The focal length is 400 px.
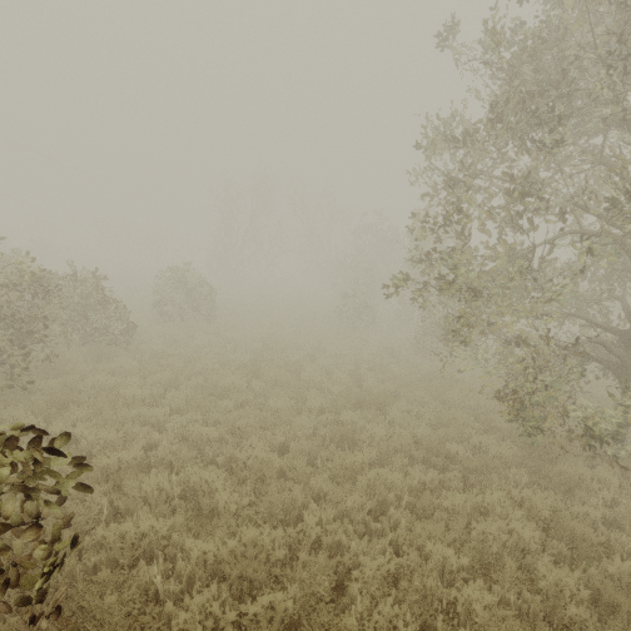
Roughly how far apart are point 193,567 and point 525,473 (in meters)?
6.07

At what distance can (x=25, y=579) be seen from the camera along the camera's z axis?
2.96 m

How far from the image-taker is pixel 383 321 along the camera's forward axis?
82.9 ft

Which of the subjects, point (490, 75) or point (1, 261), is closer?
point (490, 75)

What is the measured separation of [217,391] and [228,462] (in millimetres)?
3234

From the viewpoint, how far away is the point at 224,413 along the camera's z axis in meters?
9.46

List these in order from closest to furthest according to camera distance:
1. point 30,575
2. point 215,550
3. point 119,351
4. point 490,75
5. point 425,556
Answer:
point 30,575 < point 215,550 < point 425,556 < point 490,75 < point 119,351

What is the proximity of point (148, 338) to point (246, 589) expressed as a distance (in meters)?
12.0

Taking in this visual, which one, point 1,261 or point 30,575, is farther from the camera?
point 1,261

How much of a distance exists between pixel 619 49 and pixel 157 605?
9.58 metres

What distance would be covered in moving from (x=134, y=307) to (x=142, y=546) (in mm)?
17994

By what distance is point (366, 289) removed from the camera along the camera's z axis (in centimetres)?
2504

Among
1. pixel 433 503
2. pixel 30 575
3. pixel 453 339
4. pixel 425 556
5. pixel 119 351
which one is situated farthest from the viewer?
pixel 119 351

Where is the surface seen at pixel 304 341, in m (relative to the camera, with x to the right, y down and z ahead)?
(-0.41, 1.08, 16.42)

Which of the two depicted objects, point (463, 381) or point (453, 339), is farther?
point (463, 381)

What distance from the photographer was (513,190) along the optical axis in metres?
6.84

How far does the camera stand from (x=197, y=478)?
19.6 ft

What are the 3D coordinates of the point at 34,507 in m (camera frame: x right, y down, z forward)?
(-1.82, 1.25, 2.63)

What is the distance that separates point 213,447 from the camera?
293 inches

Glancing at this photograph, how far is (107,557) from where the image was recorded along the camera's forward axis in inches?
189

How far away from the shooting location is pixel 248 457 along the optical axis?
24.1 ft

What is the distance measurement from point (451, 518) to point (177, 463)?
4540 millimetres
